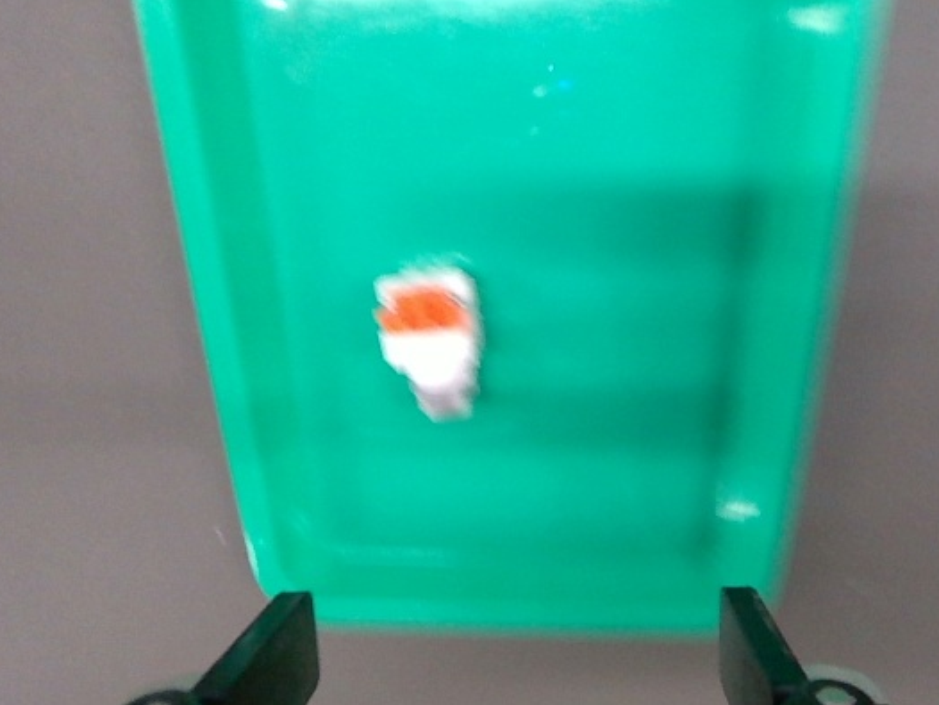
<question>How far forward until the jaws are level with the green tray located at (x=607, y=125), in cm?</question>
<answer>The approach-axis offset between the TCP and the green tray located at (x=607, y=125) is 13.9 cm.</answer>
<question>Is the green tray located at (x=607, y=125) leftward or rightward of the gripper?</question>
<answer>Relative to my fingers, the green tray located at (x=607, y=125) is on my right.</answer>
